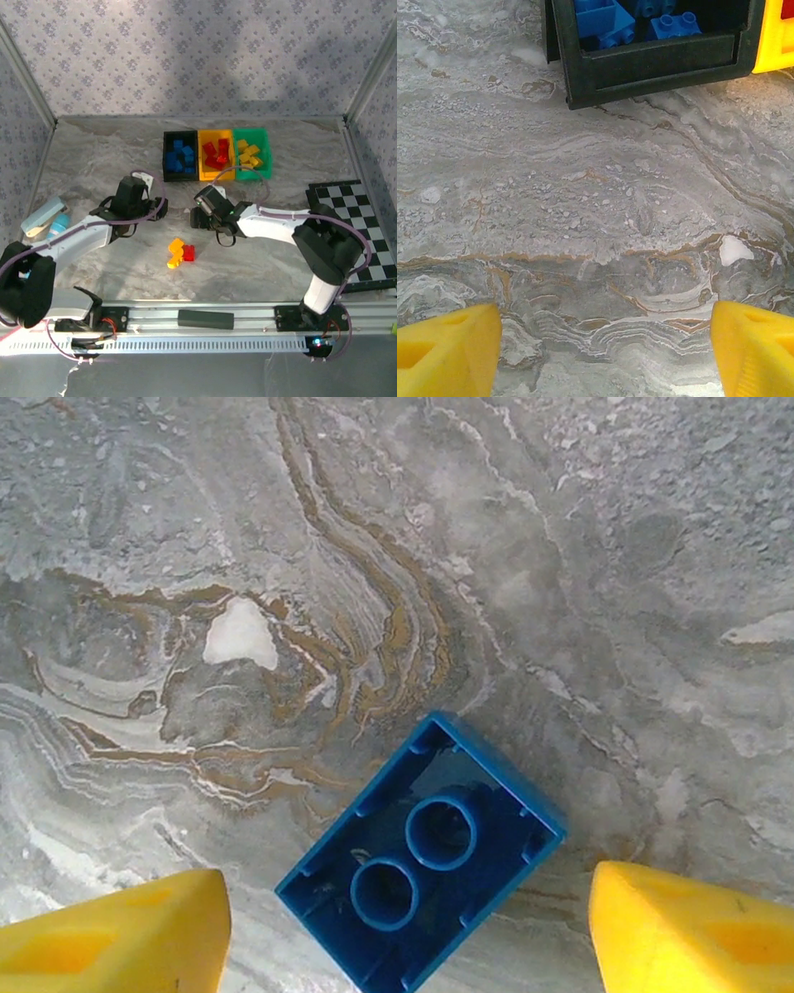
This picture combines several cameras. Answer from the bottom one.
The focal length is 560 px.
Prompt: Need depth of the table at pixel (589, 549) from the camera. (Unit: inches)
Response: 4.6

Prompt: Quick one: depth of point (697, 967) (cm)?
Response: 6.2

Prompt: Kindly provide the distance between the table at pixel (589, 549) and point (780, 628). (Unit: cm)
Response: 4.0

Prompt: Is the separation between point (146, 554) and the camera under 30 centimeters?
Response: yes

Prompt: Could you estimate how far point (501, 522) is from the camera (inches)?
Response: 4.9

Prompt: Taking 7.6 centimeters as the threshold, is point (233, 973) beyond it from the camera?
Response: yes

